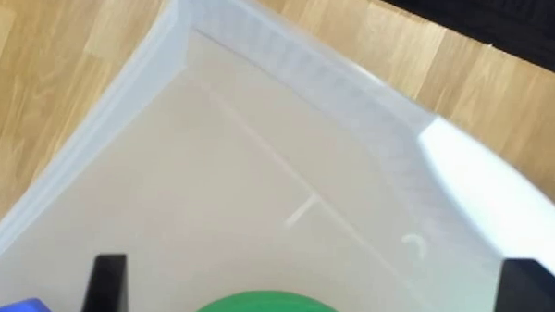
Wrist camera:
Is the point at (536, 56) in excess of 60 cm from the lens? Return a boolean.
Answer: True
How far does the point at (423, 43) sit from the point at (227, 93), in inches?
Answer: Around 10.5 in.
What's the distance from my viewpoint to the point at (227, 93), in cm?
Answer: Around 26.6 cm.
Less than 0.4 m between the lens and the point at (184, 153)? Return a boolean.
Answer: True
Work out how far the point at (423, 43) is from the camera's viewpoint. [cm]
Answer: Around 49.9 cm.
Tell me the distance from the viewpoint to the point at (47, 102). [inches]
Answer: Around 18.8 in.
